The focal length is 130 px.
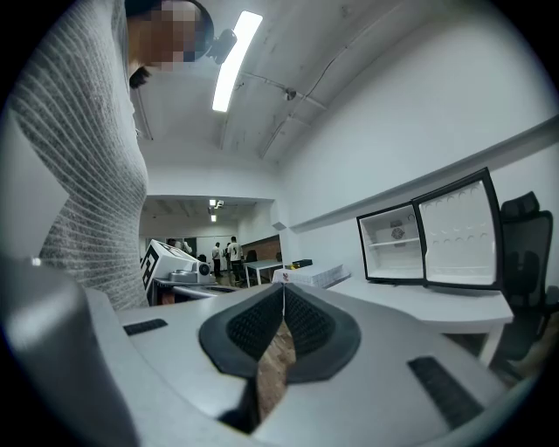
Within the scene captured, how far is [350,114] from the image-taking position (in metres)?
1.323

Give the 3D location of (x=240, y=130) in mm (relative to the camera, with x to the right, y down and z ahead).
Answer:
(-793, -1752, 2201)

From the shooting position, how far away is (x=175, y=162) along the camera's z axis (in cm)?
197.6

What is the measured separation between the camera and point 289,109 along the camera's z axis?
1.772 meters

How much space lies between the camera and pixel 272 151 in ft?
8.964

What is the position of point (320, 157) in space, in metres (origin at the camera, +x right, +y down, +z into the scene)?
(0.596, -0.984, 1.889)

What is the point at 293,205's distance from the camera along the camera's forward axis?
2.583m

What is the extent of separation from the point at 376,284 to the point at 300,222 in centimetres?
170.9

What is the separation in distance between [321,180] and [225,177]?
5.896 ft

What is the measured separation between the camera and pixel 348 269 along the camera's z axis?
161.5 centimetres

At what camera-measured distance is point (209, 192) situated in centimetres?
219.5

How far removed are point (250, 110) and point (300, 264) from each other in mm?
2638

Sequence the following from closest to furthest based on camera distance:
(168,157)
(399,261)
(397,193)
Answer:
1. (399,261)
2. (397,193)
3. (168,157)

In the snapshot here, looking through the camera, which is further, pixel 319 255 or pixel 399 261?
pixel 319 255

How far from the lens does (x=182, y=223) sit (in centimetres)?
523.7

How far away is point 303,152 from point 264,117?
955 mm

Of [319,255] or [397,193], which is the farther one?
[319,255]

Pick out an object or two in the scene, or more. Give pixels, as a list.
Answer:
- fridge (392,244)
